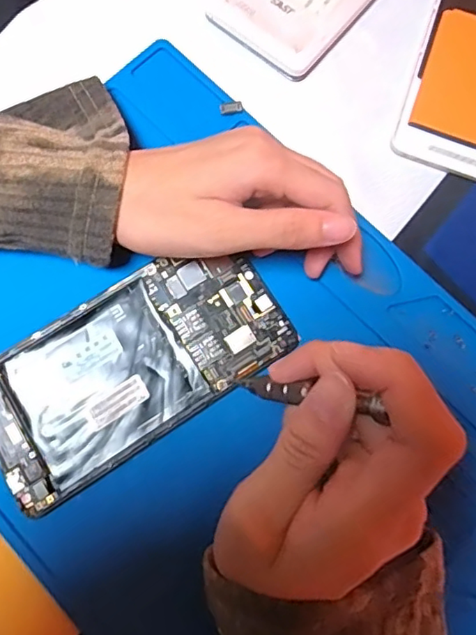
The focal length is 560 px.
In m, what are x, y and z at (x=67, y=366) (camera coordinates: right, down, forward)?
(-0.082, 0.023, 0.269)

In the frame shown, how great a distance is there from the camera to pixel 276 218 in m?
0.233

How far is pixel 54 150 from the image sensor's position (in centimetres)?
23.8

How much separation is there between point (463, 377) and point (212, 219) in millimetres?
150

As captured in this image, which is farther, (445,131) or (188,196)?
(445,131)

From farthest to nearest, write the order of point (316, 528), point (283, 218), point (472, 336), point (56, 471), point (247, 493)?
point (472, 336)
point (56, 471)
point (283, 218)
point (247, 493)
point (316, 528)

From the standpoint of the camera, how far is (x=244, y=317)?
0.275 m

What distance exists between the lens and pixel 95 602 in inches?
10.32

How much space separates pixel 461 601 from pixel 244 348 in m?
0.146

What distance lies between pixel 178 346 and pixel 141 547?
9.1cm

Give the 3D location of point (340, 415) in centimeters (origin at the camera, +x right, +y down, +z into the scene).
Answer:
(3.2, 3.0, 18.5)

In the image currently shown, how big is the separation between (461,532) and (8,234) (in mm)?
247

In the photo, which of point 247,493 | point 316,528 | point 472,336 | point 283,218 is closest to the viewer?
point 316,528

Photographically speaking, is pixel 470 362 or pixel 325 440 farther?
pixel 470 362

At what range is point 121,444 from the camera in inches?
10.55

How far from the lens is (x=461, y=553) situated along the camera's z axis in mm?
274

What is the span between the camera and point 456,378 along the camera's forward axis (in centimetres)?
28.6

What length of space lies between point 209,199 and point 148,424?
0.361 ft

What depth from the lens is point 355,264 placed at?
0.267 meters

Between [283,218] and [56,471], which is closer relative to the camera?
[283,218]

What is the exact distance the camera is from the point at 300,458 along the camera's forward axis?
0.190 meters

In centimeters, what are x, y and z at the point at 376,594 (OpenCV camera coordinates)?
(5.0, 9.9, 22.1)

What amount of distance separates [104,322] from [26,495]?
0.274ft
